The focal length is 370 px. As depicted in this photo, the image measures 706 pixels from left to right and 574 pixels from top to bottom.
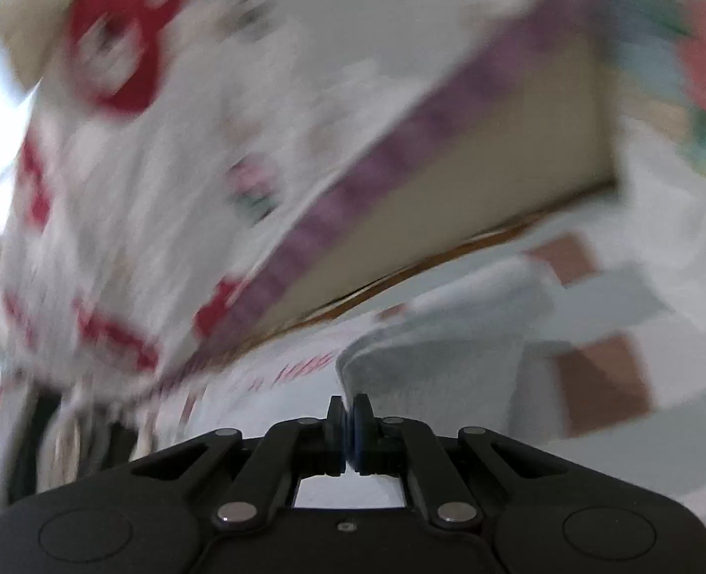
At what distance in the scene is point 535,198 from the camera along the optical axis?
0.367 metres

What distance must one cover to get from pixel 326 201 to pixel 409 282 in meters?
0.137

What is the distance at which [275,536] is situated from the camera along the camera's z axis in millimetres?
50

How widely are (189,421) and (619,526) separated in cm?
65.9

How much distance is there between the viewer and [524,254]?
347 millimetres

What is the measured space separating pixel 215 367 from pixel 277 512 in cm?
63.9

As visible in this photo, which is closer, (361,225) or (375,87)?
(375,87)

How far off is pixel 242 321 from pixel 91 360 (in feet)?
1.742

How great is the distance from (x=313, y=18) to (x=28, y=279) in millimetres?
806

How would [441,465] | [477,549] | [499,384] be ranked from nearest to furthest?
[477,549], [441,465], [499,384]

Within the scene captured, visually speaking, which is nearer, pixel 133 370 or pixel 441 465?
pixel 441 465

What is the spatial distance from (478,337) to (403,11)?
0.947 ft

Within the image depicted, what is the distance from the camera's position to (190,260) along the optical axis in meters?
0.486

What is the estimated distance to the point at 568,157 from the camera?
1.068 ft

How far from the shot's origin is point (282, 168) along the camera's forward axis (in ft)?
1.246

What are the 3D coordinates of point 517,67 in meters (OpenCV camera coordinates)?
(0.129, -0.177, 0.238)

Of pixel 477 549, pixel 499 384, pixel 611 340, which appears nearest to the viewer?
pixel 477 549

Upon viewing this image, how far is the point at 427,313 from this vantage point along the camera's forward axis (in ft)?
1.245

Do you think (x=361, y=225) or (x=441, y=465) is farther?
(x=361, y=225)

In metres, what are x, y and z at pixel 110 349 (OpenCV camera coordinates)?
(-0.542, 0.127, 0.696)

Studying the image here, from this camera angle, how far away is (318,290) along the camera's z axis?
49.9 cm

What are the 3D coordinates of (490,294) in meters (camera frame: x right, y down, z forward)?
(0.133, 0.005, 0.344)

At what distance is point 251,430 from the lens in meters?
0.447
